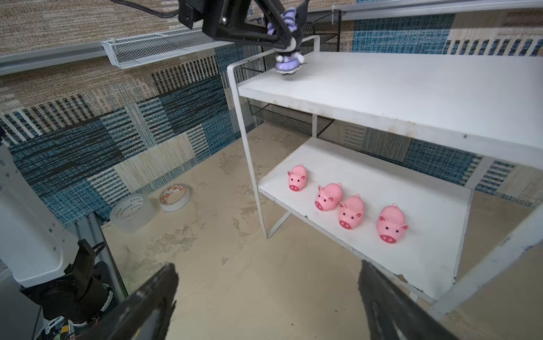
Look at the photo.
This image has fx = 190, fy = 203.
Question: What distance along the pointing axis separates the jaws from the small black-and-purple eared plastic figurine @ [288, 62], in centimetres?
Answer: around 18.9 centimetres

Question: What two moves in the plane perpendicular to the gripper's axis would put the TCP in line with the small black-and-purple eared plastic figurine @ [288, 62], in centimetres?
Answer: 2.7 centimetres to the right; 8.9 centimetres up

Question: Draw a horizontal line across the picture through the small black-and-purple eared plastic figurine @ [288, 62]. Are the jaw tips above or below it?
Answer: below

